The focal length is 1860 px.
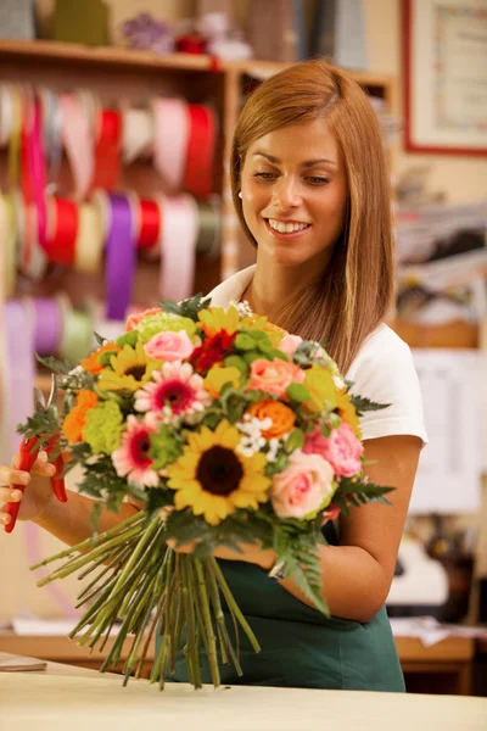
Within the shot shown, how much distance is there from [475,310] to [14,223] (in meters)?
1.60

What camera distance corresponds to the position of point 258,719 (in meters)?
1.84

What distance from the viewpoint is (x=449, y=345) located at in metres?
5.73

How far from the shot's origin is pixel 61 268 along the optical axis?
5.21 metres

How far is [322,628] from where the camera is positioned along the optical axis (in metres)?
2.36

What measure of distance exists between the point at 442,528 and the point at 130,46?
174 centimetres

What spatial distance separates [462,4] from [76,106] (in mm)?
1484

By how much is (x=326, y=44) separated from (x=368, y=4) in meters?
0.40

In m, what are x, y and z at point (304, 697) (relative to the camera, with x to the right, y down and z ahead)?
(0.07, 0.37, 2.07)

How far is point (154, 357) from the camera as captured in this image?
1930 mm

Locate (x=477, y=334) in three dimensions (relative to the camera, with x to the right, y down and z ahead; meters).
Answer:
(0.72, -0.10, 5.73)

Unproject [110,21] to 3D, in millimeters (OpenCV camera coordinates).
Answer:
(-380, -979, 5284)

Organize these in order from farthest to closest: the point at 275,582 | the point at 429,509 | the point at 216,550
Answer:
1. the point at 429,509
2. the point at 275,582
3. the point at 216,550

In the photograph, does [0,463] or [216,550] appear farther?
[0,463]

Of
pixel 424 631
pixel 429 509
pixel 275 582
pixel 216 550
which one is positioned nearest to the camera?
pixel 216 550

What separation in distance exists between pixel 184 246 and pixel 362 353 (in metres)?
2.57

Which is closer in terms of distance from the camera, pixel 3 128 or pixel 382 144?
pixel 382 144

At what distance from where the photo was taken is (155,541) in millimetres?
2075

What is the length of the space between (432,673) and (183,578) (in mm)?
2741

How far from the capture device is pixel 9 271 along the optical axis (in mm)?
4772

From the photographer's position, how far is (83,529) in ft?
8.22

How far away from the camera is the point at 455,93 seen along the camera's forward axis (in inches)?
226
